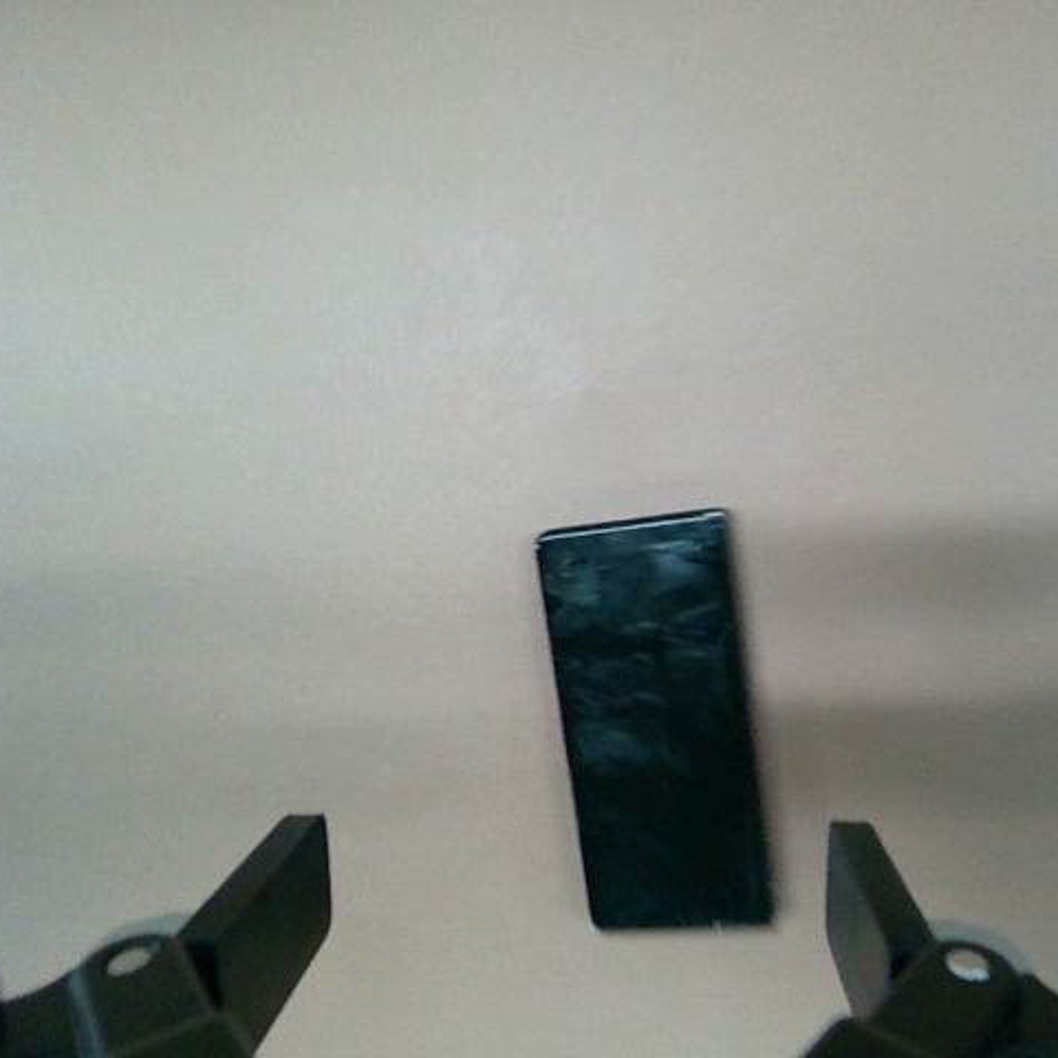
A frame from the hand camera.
| the phone span | 15.7 cm |
| the phone_width | 7.1 cm |
| the phone z distance from camera | 31.3 cm |
